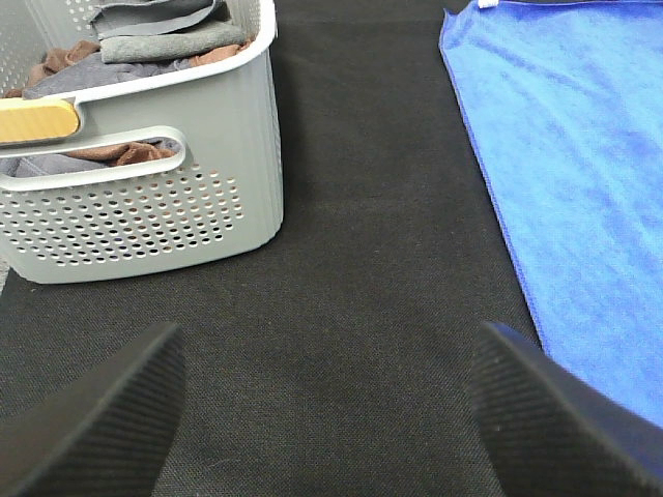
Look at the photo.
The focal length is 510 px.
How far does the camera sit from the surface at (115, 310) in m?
0.415 m

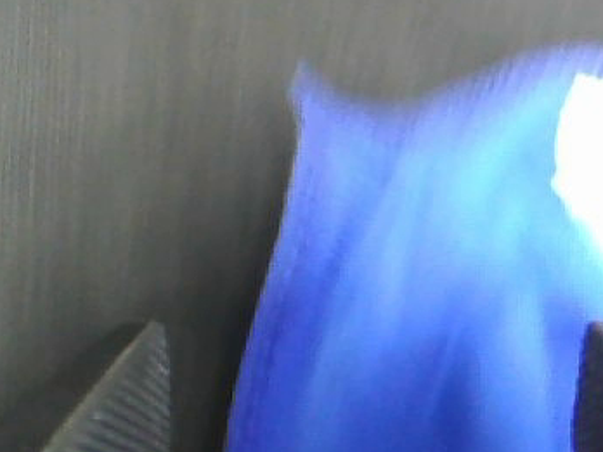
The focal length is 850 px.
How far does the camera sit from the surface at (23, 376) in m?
0.136 m

